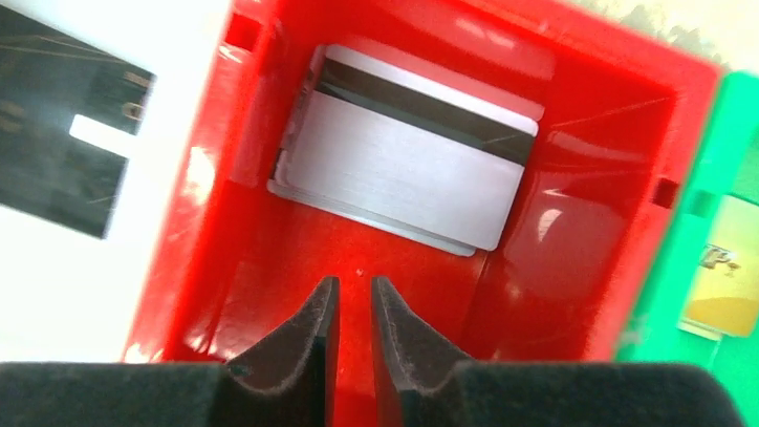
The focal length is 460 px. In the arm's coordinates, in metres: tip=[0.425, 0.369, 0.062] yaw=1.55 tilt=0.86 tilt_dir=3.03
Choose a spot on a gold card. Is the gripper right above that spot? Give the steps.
Gold card: pixel (740, 268)
Spot straight below the gripper: (346, 272)
Gap right in the picture ≈ 0.169 m
Gap up in the picture ≈ 0.001 m
Picture right, in the arm's axes = (cos(yaw), sin(yaw)) = (cos(1.55), sin(1.55)) = (0.021, 1.000)
Picture up, in the arm's axes = (-sin(yaw), cos(yaw)) = (-1.000, 0.021)
Move = gap right · picture right + gap up · picture up = 0.169 · (0.021, 1.000) + 0.001 · (-1.000, 0.021) = (0.003, 0.169) m
Target = tip + move = (0.425, 0.369) + (0.003, 0.169) = (0.428, 0.538) m
Distance to move = √(0.003² + 0.169²) = 0.169 m
Lined up (within 0.02 m)? 0.169 ≥ 0.02, so no
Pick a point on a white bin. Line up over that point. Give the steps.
White bin: pixel (139, 178)
Spot straight below the gripper: (346, 272)
Gap right in the picture ≈ -0.080 m
Gap up in the picture ≈ 0.036 m
Picture right, in the arm's axes = (cos(yaw), sin(yaw)) = (cos(1.55), sin(1.55)) = (0.021, 1.000)
Picture up, in the arm's axes = (-sin(yaw), cos(yaw)) = (-1.000, 0.021)
Move = gap right · picture right + gap up · picture up = -0.080 · (0.021, 1.000) + 0.036 · (-1.000, 0.021) = (-0.038, -0.079) m
Target = tip + move = (0.425, 0.369) + (-0.038, -0.079) = (0.387, 0.290) m
Distance to move = √((-0.038)² + (-0.079)²) = 0.088 m
Already lined up (within 0.02 m)? 0.088 ≥ 0.02, so no
